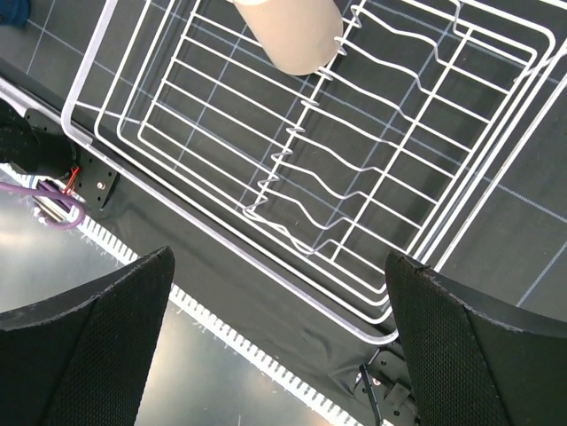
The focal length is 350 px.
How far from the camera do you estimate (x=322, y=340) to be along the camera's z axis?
405 millimetres

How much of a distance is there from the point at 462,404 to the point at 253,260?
0.242 meters

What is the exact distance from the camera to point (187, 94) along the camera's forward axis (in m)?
0.448

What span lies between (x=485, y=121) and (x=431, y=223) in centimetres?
11.5

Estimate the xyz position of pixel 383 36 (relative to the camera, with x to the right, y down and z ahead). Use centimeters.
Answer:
(10.7, -19.1, 37.5)

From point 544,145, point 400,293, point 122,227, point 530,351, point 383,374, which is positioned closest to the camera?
point 530,351

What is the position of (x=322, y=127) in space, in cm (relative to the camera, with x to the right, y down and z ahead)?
(4.4, -9.8, 39.9)

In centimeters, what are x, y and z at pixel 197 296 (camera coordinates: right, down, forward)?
(-11.5, 11.0, 45.5)

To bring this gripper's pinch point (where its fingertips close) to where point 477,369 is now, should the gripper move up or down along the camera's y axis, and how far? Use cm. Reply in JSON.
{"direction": "down", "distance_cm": 1.8}

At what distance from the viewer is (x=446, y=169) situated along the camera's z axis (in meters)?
0.360

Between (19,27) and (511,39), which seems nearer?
(511,39)

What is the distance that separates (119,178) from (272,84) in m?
0.252

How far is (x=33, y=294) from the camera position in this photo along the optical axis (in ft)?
1.795

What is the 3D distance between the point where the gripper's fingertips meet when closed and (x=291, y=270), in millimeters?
268

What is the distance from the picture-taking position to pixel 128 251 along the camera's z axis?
0.486 metres

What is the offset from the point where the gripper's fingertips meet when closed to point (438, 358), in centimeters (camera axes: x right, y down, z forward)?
(4.7, 2.4, -5.1)

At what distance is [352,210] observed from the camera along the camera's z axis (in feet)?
1.285

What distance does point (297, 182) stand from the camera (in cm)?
41.1

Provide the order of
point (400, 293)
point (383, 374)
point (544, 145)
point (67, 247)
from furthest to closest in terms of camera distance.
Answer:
point (67, 247)
point (383, 374)
point (544, 145)
point (400, 293)

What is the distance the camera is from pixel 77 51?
506mm

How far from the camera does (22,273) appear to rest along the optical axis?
1.817ft

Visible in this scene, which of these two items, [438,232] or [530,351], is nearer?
[530,351]

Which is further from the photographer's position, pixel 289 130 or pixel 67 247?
pixel 67 247

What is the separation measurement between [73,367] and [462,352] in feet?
0.305

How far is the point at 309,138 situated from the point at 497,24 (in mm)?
218

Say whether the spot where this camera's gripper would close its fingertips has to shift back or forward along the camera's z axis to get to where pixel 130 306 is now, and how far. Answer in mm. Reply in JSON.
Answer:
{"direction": "back", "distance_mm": 42}
